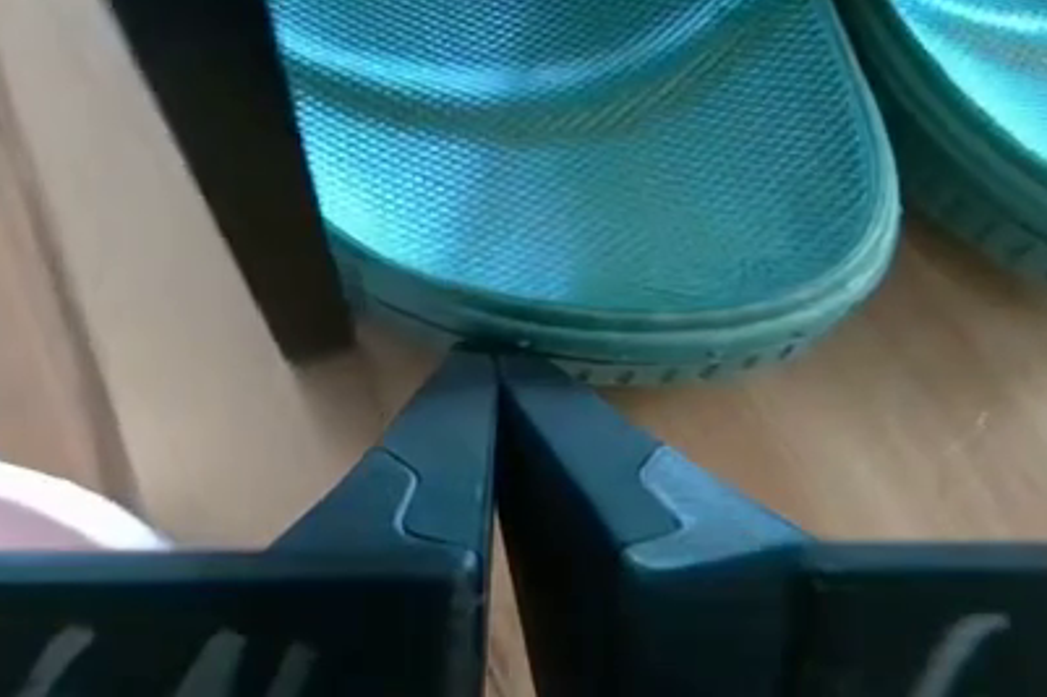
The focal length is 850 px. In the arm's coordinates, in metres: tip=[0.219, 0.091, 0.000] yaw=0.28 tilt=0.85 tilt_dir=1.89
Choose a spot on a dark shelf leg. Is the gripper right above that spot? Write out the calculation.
Dark shelf leg: at (197, 97)
Where the gripper would land: (496, 420)
Error right in the image: about -0.025 m
Error up in the image: about 0.006 m
Image right, in the arm's axes = (cos(yaw), sin(yaw)) = (cos(0.28), sin(0.28)) = (0.961, 0.276)
Image up, in the arm's axes = (-sin(yaw), cos(yaw)) = (-0.276, 0.961)
Move = error right * image right + error up * image up = -0.025 * (0.961, 0.276) + 0.006 * (-0.276, 0.961) = (-0.026, -0.001) m
Goal = tip + move = (0.219, 0.091) + (-0.026, -0.001) = (0.193, 0.090) m
Distance to move = sqrt((-0.026)^2 + (-0.001)^2) = 0.026 m
Lined up (within 0.02 m)? 0.026 >= 0.02, so no
